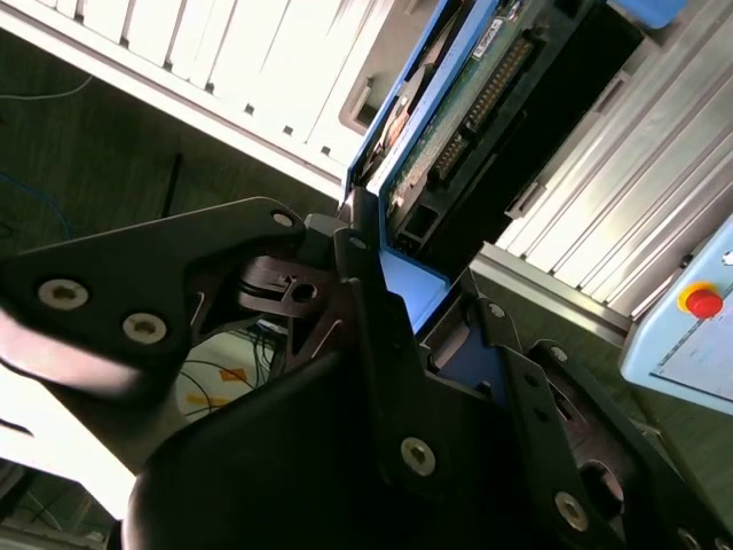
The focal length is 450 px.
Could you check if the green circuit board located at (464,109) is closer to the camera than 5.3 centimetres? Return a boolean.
False

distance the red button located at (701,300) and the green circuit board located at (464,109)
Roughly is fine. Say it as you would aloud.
Forty-five centimetres

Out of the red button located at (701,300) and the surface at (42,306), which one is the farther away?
The red button located at (701,300)

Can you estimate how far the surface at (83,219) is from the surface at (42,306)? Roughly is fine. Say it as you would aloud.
One hundred fifty-seven centimetres

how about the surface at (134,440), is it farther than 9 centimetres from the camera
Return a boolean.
False

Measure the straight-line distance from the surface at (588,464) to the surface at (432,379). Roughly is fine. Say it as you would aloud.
Five centimetres

